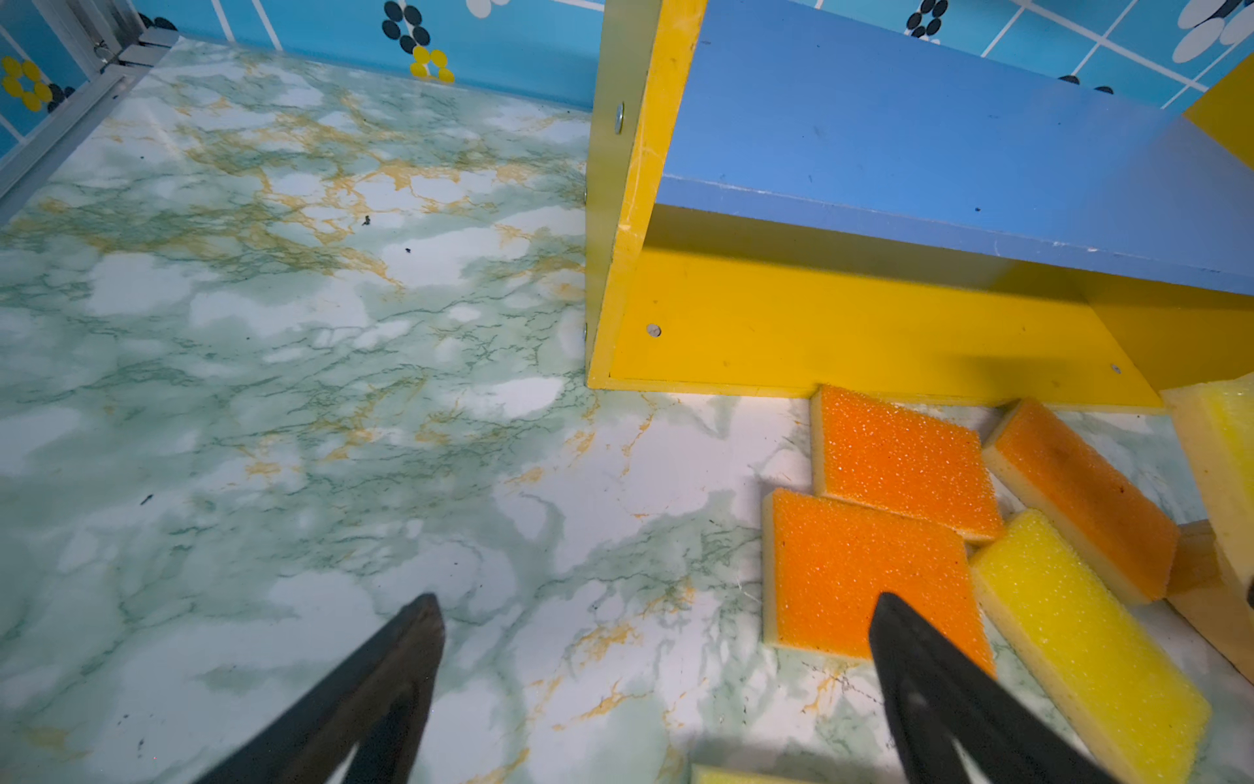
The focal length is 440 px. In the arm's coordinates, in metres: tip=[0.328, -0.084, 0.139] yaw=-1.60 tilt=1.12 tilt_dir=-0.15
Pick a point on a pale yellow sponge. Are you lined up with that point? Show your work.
Pale yellow sponge: pixel (1134, 709)
Spot straight below the gripper: (577, 665)
Error right in the picture ≈ 0.287 m
Error up in the picture ≈ -0.016 m
Picture right, in the arm's axes = (cos(yaw), sin(yaw)) = (cos(-1.60), sin(-1.60)) = (-0.029, -1.000)
Picture up, in the arm's axes = (-sin(yaw), cos(yaw)) = (1.000, -0.029)
Move = error right × picture right + error up × picture up = 0.287 × (-0.029, -1.000) + (-0.016) × (1.000, -0.029) = (-0.024, -0.287) m
Goal = tip + move = (0.328, -0.084) + (-0.024, -0.287) = (0.304, -0.371) m
Distance to move = √((-0.024)² + (-0.287)²) = 0.288 m
Lined up (within 0.02 m)? 0.288 ≥ 0.02, so no
